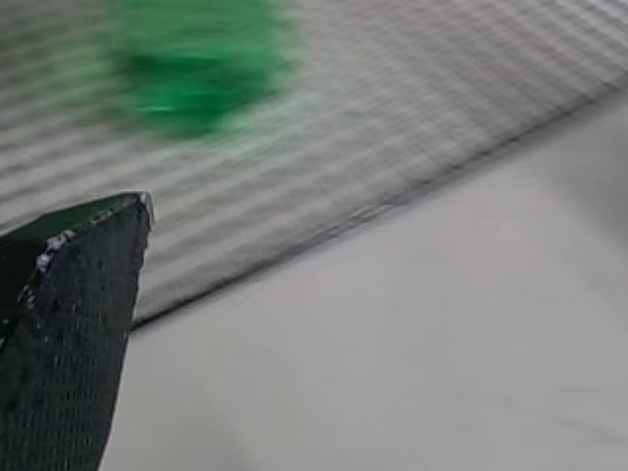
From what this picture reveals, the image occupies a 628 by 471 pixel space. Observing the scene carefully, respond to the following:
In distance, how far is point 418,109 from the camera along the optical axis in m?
0.269

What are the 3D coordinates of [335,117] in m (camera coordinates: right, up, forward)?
(0.007, 0.041, 0.268)

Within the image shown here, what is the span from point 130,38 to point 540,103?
14.0 cm

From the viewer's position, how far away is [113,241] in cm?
9.1

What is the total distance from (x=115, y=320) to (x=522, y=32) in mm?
247

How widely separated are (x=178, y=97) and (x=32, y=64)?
7.4 centimetres

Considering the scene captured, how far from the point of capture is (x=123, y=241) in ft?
0.311

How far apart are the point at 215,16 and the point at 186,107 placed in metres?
0.034

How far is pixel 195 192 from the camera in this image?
0.801 feet

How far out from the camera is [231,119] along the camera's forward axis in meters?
0.268

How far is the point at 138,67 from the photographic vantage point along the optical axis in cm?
24.5

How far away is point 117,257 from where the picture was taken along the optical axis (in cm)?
9.3

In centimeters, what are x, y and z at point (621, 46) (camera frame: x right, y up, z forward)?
(11.8, 7.3, 28.8)

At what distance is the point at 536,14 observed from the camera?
30.4cm

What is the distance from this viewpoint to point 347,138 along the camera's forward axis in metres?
0.260

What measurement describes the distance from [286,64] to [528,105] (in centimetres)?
9.1

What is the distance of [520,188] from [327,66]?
92 mm

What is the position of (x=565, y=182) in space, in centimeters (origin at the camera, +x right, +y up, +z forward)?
(7.9, 1.7, 24.0)
